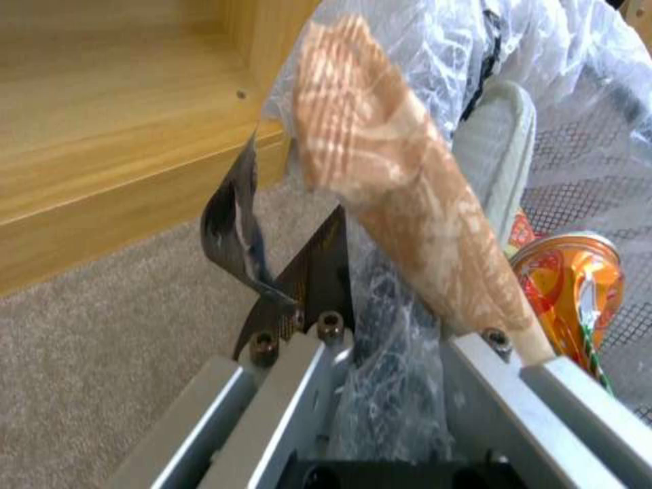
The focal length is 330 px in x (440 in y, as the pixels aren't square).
Input: Report the point-to-point distance between pixel (65,293) and pixel (48,225). Use m. Tell me briefly.
Output: The straight-line distance between pixel (65,293) and pixel (48,225) is 0.075 meters.
Input: Is pixel (185,249) more than 0.2 meters from where the picture was taken?
Output: yes
Input: What's the z-distance of pixel (48,225) from the camera? Use m. Tell me briefly.
Output: Pixel (48,225) has a depth from the camera of 0.335 meters.
